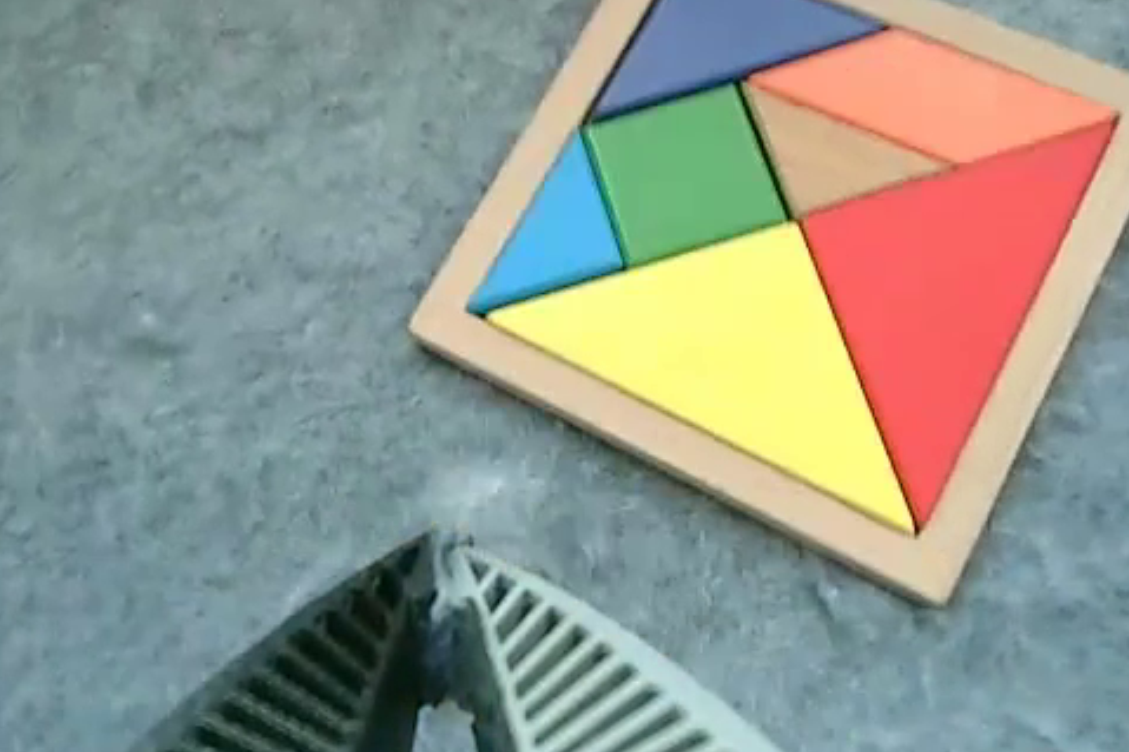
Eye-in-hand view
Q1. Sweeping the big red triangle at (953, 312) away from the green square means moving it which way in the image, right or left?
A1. Right

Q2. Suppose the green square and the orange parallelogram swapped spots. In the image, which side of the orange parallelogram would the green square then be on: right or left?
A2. Right

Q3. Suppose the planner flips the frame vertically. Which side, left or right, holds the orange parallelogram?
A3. Right

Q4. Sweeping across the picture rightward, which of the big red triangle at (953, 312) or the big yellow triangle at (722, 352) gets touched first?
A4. The big yellow triangle

